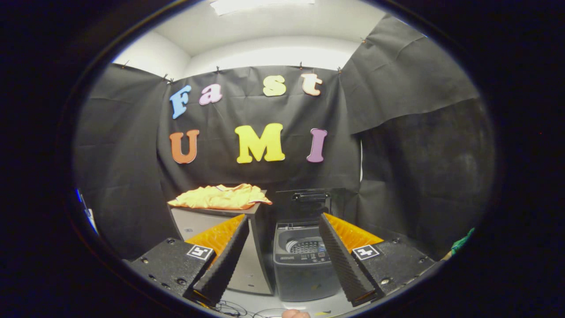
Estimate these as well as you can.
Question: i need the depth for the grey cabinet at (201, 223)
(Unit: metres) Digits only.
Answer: 0.406

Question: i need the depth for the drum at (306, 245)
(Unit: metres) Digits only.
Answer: 0.536

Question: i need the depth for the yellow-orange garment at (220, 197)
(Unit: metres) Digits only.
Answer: 0.496

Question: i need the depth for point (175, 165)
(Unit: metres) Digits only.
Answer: 0.965

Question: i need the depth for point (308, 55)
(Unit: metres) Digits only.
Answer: 1.049

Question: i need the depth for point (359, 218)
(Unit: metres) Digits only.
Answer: 0.925

